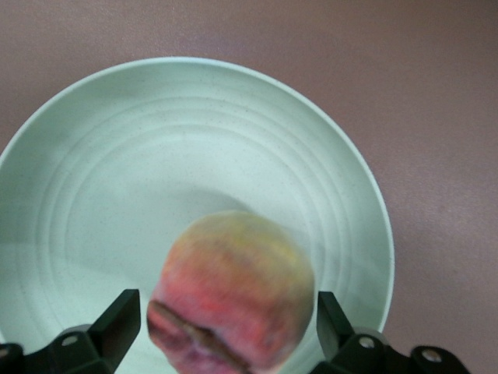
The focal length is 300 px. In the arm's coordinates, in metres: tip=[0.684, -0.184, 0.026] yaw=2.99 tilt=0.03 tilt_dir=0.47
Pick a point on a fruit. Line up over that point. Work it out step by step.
Fruit: at (230, 308)
Going straight down, the gripper lands at: (231, 297)
Offset right in the picture ≈ 0.002 m
Offset up in the picture ≈ 0.007 m, ignoring height (the point only appears below the landing spot because of the viewpoint)
Picture right, in the arm's axes = (cos(yaw), sin(yaw)) = (cos(2.99), sin(2.99)) = (-0.989, 0.151)
Picture up, in the arm's axes = (-sin(yaw), cos(yaw)) = (-0.151, -0.989)
Move = offset right · picture right + offset up · picture up = 0.002 · (-0.989, 0.151) + 0.007 · (-0.151, -0.989) = (-0.003, -0.007) m
New position = tip + move = (0.684, -0.184) + (-0.003, -0.007) = (0.681, -0.191) m
Length of the move = √((-0.003)² + (-0.007)²) = 0.008 m
Lined up before moving (within 0.02 m)? 0.008 < 0.02, so yes
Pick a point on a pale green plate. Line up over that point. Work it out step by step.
Pale green plate: at (154, 144)
Going straight down, the gripper lands at: (231, 297)
Offset right in the picture ≈ -0.045 m
Offset up in the picture ≈ 0.084 m
Picture right, in the arm's axes = (cos(yaw), sin(yaw)) = (cos(2.99), sin(2.99)) = (-0.989, 0.151)
Picture up, in the arm's axes = (-sin(yaw), cos(yaw)) = (-0.151, -0.989)
Move = offset right · picture right + offset up · picture up = -0.045 · (-0.989, 0.151) + 0.084 · (-0.151, -0.989) = (0.032, -0.090) m
New position = tip + move = (0.684, -0.184) + (0.032, -0.090) = (0.716, -0.274) m
Length of the move = √(0.032² + (-0.090)²) = 0.096 m
Lined up before moving (within 0.02 m)? 0.096 ≥ 0.02, so no
